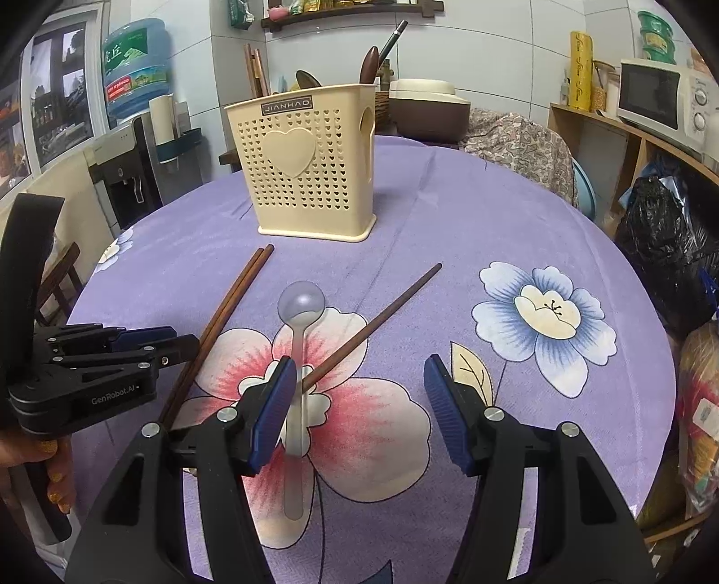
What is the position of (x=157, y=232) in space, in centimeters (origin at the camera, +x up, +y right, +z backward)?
(9.3, -32.5, -34.9)

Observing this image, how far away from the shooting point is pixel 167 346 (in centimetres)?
14.2

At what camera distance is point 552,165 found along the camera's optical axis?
0.61m

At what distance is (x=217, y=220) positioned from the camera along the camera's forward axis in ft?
1.14

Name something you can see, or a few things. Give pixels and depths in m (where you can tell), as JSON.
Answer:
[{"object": "water dispenser", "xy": [134, 148]}, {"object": "single chopstick", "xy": [380, 319], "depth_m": 0.198}, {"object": "silver spoon", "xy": [298, 332], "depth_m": 0.194}, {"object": "cream utensil holder", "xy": [310, 165], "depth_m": 0.235}]

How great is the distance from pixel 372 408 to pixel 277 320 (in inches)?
3.94

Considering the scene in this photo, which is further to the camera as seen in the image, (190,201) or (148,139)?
(148,139)

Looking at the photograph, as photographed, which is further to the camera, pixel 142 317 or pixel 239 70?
pixel 239 70

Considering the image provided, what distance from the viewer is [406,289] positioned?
0.22 metres

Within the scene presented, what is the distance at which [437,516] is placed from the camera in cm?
9.8

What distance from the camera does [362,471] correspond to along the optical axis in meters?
0.12

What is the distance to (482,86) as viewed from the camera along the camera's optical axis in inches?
33.49

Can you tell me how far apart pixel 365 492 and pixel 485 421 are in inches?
3.30

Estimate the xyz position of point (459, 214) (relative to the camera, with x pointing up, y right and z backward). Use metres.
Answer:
(0.092, 0.121, -0.315)

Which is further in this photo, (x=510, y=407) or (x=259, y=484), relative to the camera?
(x=510, y=407)

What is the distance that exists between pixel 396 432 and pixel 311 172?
0.23m

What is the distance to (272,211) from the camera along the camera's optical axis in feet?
0.94

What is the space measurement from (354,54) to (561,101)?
941mm
